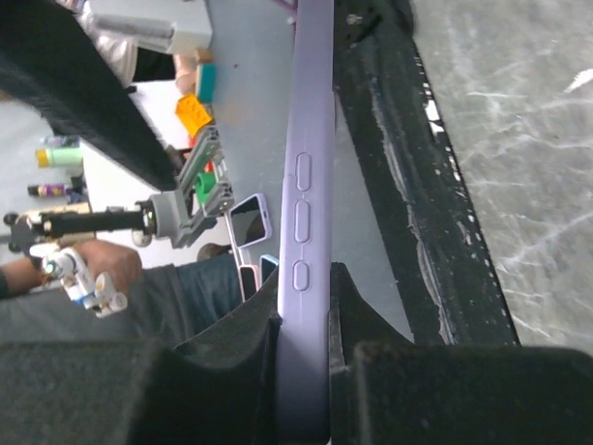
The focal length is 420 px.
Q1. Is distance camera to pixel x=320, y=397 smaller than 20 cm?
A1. yep

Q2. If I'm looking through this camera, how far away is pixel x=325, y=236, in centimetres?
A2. 9.9 cm

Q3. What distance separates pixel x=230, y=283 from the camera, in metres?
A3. 1.083 m

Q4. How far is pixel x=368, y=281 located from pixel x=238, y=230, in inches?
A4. 14.8 in

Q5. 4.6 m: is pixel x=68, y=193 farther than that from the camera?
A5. nope

